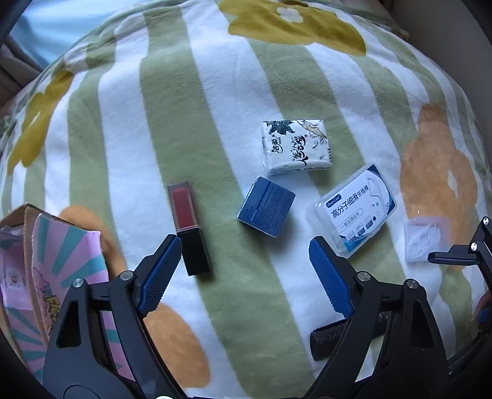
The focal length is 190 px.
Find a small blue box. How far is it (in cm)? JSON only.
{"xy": [266, 210], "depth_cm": 15.0}
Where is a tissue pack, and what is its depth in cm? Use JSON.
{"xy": [297, 146], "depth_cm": 16.2}
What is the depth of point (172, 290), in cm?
14.8
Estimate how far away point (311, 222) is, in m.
0.167
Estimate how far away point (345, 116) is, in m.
0.185
